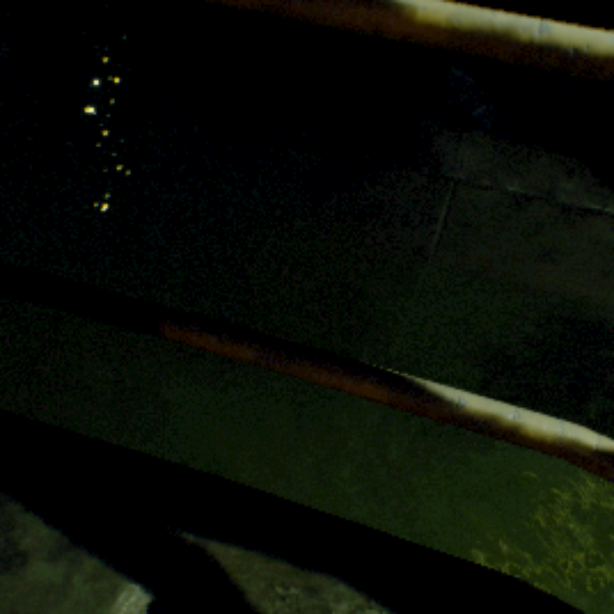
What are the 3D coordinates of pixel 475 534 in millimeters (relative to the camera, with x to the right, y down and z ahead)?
(575, 765, 2386)

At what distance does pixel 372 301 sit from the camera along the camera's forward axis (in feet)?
11.2

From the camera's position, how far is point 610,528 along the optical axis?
7.98 ft

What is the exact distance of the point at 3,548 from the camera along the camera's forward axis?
1046 mm

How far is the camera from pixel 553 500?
100.0 inches

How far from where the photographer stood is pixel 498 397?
2931mm

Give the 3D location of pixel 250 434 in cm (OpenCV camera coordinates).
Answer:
(-19, 48, 278)

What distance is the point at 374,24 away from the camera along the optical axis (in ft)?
2.48

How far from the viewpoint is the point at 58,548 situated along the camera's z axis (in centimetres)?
105

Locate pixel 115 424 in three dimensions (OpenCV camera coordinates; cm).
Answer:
(-68, 44, 279)

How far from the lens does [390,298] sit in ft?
11.2

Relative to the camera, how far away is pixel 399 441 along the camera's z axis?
278cm
